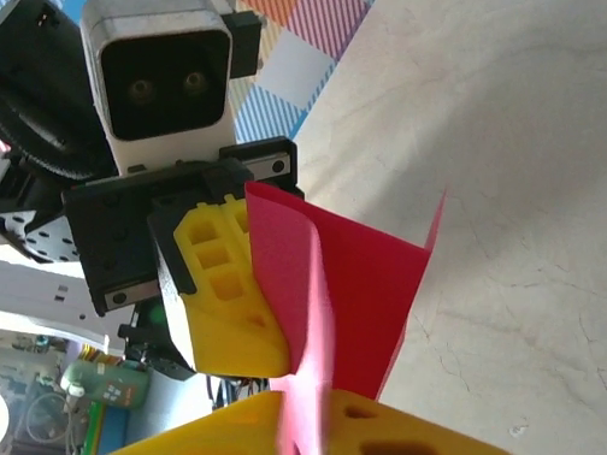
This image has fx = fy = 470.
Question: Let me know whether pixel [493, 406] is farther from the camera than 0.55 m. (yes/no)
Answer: No

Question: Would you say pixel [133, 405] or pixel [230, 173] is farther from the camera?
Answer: Pixel [133, 405]

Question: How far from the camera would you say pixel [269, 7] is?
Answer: 0.649 m

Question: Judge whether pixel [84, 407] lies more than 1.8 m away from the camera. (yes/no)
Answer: No

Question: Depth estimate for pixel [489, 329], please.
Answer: 0.287 m

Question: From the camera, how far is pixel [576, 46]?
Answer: 0.312 m

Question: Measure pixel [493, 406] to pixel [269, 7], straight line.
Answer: 0.576 m

